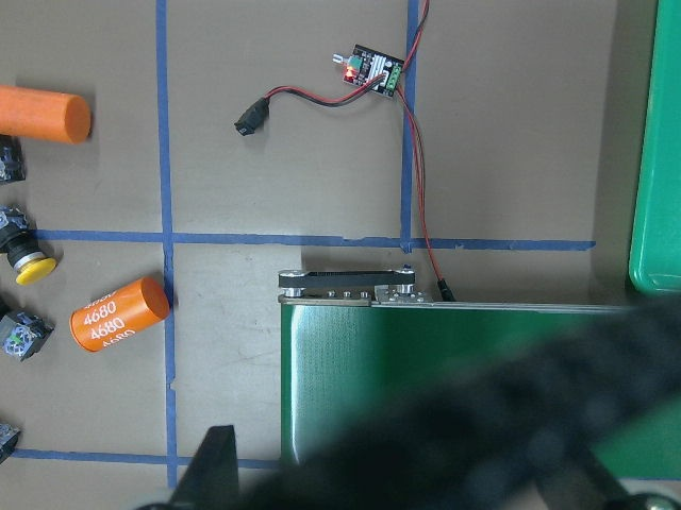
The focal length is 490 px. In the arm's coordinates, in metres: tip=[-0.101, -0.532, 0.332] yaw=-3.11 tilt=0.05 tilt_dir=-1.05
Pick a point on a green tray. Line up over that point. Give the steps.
Green tray: pixel (655, 239)
Where the gripper would land: (381, 433)
Gap right in the image: about 0.280 m
Gap up in the image: about 0.046 m
Image right, in the arm's axes = (cos(yaw), sin(yaw)) = (cos(-3.11), sin(-3.11)) = (-1.000, -0.032)
Image up, in the arm's axes = (-sin(yaw), cos(yaw)) = (0.032, -1.000)
Move = gap right * image right + gap up * image up = 0.280 * (-1.000, -0.032) + 0.046 * (0.032, -1.000) = (-0.279, -0.055) m
New position = tip + move = (-0.101, -0.532) + (-0.279, -0.055) = (-0.380, -0.587) m
Length of the move = sqrt((-0.279)^2 + (-0.055)^2) = 0.284 m
Lined up before moving (within 0.02 m)? 0.284 >= 0.02, so no
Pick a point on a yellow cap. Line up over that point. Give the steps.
Yellow cap: pixel (36, 270)
Where the gripper would land: (381, 433)
Gap right in the image: about -0.319 m
Gap up in the image: about 0.027 m
Image right, in the arm's axes = (cos(yaw), sin(yaw)) = (cos(-3.11), sin(-3.11)) = (-1.000, -0.032)
Image up, in the arm's axes = (-sin(yaw), cos(yaw)) = (0.032, -1.000)
Move = gap right * image right + gap up * image up = -0.319 * (-1.000, -0.032) + 0.027 * (0.032, -1.000) = (0.320, -0.017) m
New position = tip + move = (-0.101, -0.532) + (0.320, -0.017) = (0.219, -0.549) m
Length of the move = sqrt(0.320^2 + (-0.017)^2) = 0.320 m
Lined up before moving (within 0.02 m)? 0.320 >= 0.02, so no
